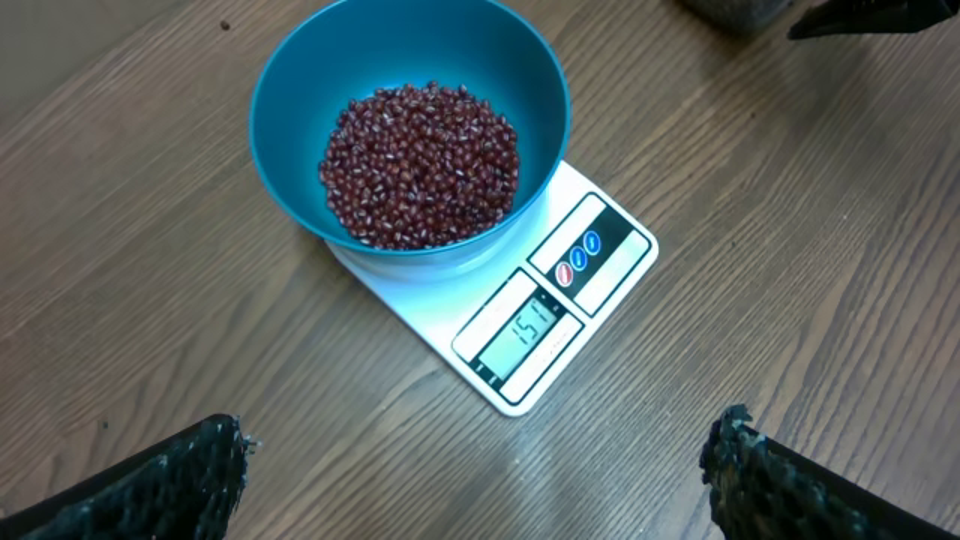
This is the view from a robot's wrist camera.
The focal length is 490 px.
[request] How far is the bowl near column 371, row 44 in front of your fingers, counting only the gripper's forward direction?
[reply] 25.8 centimeters
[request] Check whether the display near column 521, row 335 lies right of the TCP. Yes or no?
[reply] Yes
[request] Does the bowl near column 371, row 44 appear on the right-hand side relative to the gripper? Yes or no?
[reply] No
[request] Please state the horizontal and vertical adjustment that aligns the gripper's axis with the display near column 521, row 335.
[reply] Right 2.2 centimeters; down 9.5 centimeters
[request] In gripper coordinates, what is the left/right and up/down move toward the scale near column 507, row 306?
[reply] Right 1.3 centimeters; down 8.1 centimeters
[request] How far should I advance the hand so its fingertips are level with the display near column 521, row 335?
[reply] 18.1 centimeters
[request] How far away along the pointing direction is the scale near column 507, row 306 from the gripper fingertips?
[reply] 19.2 centimeters
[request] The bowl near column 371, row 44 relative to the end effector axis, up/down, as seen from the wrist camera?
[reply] Up 6.6 centimeters
